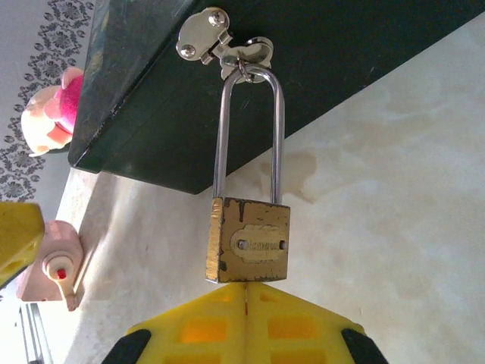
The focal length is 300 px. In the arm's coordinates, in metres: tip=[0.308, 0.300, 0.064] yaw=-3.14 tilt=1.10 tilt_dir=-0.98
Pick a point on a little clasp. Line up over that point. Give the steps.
Little clasp: at (204, 34)
Spot straight below the gripper: (334, 299)
Offset right in the picture ≈ 0.010 m, ignoring height (the point only appears left of the landing spot because of the viewpoint)
Offset up in the picture ≈ 0.084 m
Picture right, in the arm's axes = (cos(yaw), sin(yaw)) = (cos(-3.14), sin(-3.14)) = (-1.000, -0.002)
Picture up, in the arm's axes = (-sin(yaw), cos(yaw)) = (0.002, -1.000)
Move = offset right * picture right + offset up * picture up = 0.010 * (-1.000, -0.002) + 0.084 * (0.002, -1.000) = (-0.010, -0.084) m
Target = tip + move = (0.308, 0.300) + (-0.010, -0.084) = (0.298, 0.216) m
Distance to move = sqrt((-0.010)^2 + (-0.084)^2) = 0.085 m
Already lined up (within 0.02 m)? 0.085 >= 0.02, so no
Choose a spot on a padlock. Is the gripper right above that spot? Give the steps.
Padlock: at (248, 241)
Spot straight below the gripper: (334, 299)
Offset right in the picture ≈ 0.005 m, ignoring height (the point only appears left of the landing spot because of the viewpoint)
Offset up in the picture ≈ 0.017 m
Picture right, in the arm's axes = (cos(yaw), sin(yaw)) = (cos(-3.14), sin(-3.14)) = (-1.000, -0.002)
Picture up, in the arm's axes = (-sin(yaw), cos(yaw)) = (0.002, -1.000)
Move = offset right * picture right + offset up * picture up = 0.005 * (-1.000, -0.002) + 0.017 * (0.002, -1.000) = (-0.005, -0.017) m
Target = tip + move = (0.308, 0.300) + (-0.005, -0.017) = (0.303, 0.283) m
Distance to move = sqrt((-0.005)^2 + (-0.017)^2) = 0.018 m
Lined up (within 0.02 m)? 0.018 < 0.02, so yes
